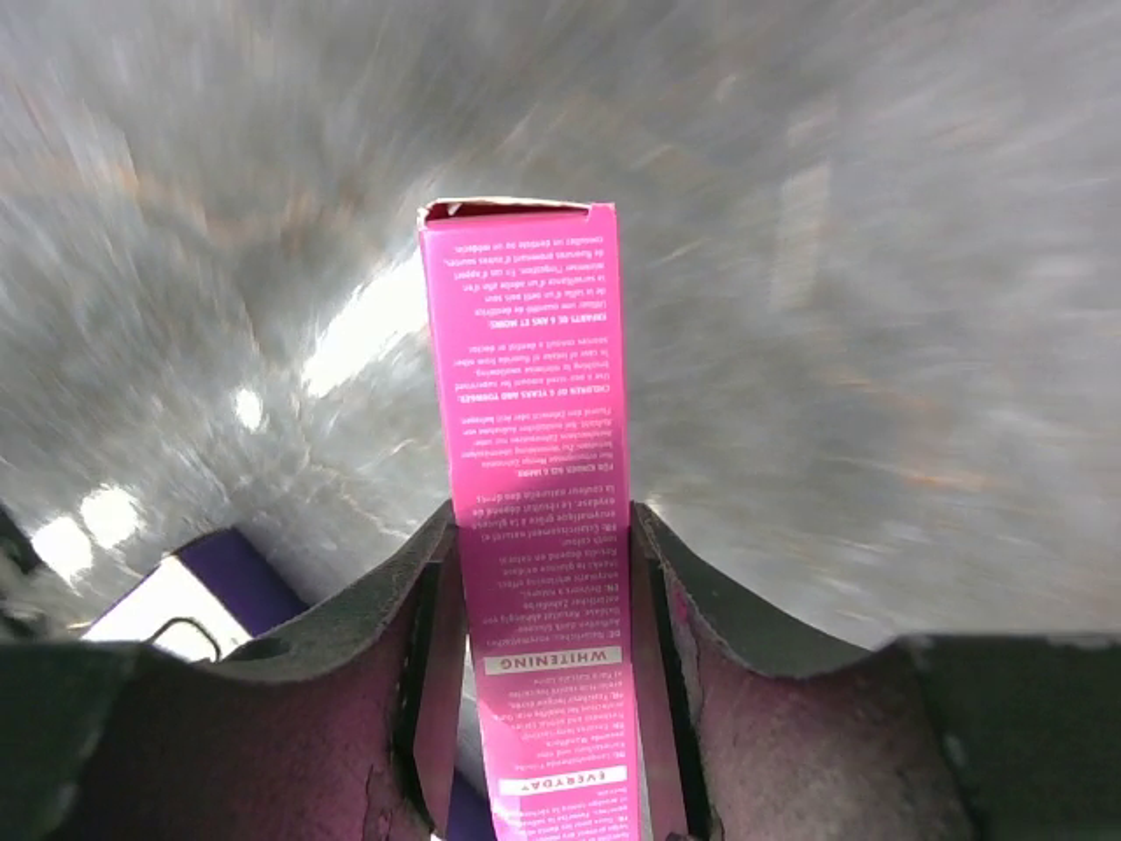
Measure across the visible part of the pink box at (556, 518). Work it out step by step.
Actual size ≈ 3.3 cm
Edges: (457, 523), (630, 516)
Size in the image = √((630 - 457)² + (523 - 516)²) = 173 px
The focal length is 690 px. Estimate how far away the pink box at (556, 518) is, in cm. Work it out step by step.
Distance = focal length × actual size / size in the image = 690 × 3.3 / 173 = 13.2 cm
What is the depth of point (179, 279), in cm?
24.8
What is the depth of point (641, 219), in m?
0.234
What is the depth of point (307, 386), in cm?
25.1
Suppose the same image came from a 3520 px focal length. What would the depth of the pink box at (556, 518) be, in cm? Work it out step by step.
Distance = focal length × actual size / size in the image = 3520 × 3.3 / 173 = 67.1 cm
